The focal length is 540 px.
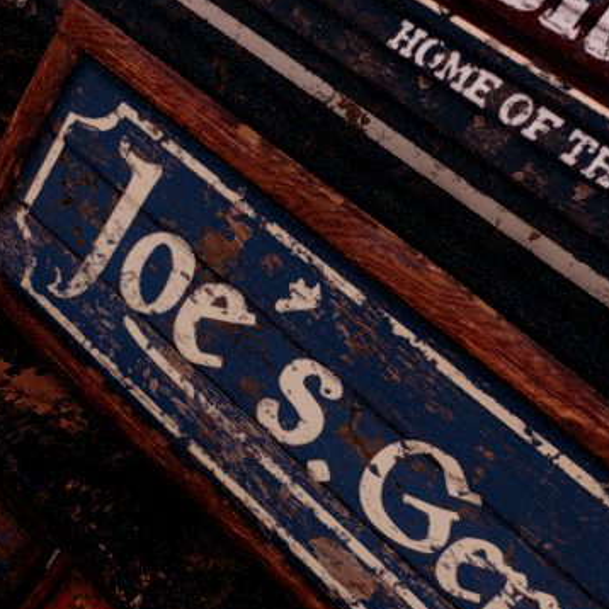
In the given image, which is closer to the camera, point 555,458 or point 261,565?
point 555,458

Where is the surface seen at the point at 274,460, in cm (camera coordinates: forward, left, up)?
(140, 8, -41)

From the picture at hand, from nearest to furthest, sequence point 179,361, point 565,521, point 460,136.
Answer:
point 565,521 < point 179,361 < point 460,136

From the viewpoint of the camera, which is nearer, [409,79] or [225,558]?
[225,558]

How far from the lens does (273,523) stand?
141 cm

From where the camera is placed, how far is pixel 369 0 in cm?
326

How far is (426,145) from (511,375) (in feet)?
7.47

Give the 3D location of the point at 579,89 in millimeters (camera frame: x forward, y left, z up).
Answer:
(2926, -1428, 1118)

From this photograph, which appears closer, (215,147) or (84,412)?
(215,147)

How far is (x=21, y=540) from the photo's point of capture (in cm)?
173

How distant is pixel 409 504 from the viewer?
129 centimetres

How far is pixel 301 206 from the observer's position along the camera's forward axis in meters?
1.32

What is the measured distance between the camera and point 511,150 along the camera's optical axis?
3.04 m

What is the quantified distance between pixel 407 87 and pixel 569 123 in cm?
89

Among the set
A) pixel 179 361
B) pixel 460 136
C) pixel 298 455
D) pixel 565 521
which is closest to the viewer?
pixel 565 521

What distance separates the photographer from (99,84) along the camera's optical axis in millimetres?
1520

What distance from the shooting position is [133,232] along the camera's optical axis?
1505 mm

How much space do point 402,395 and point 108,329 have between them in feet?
2.79

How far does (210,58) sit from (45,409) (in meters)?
2.85

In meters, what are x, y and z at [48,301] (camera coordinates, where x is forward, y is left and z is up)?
(1.62, 0.77, 0.01)

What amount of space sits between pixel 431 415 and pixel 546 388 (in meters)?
0.25

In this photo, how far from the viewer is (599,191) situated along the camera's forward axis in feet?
9.56

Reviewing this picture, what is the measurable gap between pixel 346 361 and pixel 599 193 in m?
2.27
